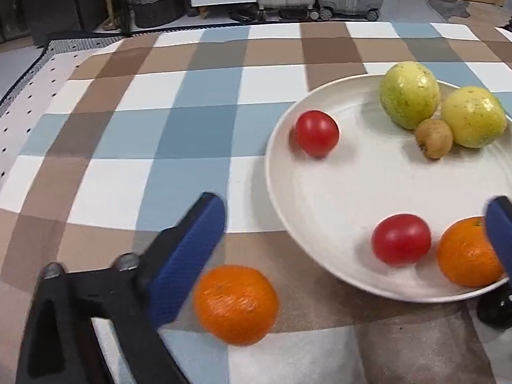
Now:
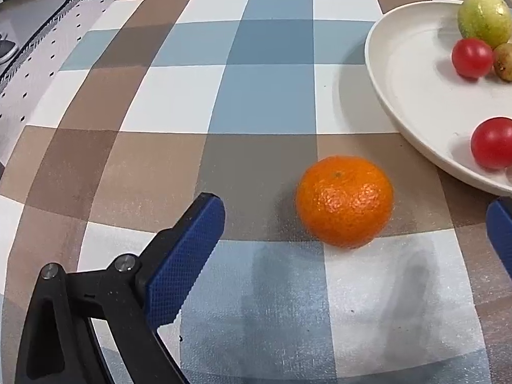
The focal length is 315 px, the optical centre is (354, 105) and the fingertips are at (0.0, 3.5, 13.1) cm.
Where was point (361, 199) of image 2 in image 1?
[240, 309]
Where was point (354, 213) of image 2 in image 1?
[236, 320]
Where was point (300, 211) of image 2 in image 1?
[198, 311]
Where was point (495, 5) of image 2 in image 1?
[416, 78]
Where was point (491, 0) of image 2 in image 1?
[412, 72]
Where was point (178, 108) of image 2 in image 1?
[112, 203]
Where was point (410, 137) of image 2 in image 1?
[299, 246]
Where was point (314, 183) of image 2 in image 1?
[204, 291]
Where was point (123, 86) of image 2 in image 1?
[69, 178]
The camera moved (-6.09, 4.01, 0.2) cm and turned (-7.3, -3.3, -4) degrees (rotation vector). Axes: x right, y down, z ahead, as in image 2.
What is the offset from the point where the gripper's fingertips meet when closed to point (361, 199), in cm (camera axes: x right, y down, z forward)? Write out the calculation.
Same point in image 1: (240, 309)
Lens distortion: too large to triangulate
Depth by eye: about 14.2 cm
Right of the camera: about 0.3 cm
Down from the camera: about 4.4 cm
Offset = (right, down, depth) - fingertips = (0.3, 4.4, 14.2) - (0.0, 3.5, 13.1) = (0.3, 0.9, 1.1) cm
Between the fingers? maybe
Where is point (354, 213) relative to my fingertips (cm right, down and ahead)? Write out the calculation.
Same point in image 1: (236, 320)
Lens distortion: too large to triangulate
Depth by eye: about 13.9 cm
Right of the camera: about 0.0 cm
Down from the camera: about 5.0 cm
Offset = (right, down, depth) - fingertips = (0.0, 5.0, 13.9) - (0.0, 3.5, 13.1) = (0.0, 1.5, 0.8) cm
Between the fingers? maybe
